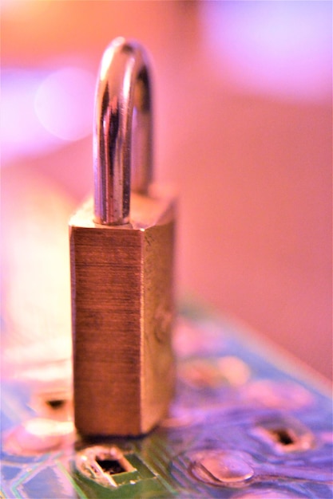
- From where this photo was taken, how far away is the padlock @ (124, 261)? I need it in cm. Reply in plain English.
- The camera is separated from the padlock @ (124, 261) by 8.8 cm.
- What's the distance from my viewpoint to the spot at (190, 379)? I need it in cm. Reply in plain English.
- In this image, the depth of the spot at (190, 379) is roughly 10.7 cm.
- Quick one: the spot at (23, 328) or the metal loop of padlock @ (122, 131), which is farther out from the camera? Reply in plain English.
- Measured from the camera, the farther of the metal loop of padlock @ (122, 131) and the spot at (23, 328) is the spot at (23, 328).
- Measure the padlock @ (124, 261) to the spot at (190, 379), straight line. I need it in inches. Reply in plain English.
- distance from the padlock @ (124, 261) to the spot at (190, 379) is roughly 0.9 in
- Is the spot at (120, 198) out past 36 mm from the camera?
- yes
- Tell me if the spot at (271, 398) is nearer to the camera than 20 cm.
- yes
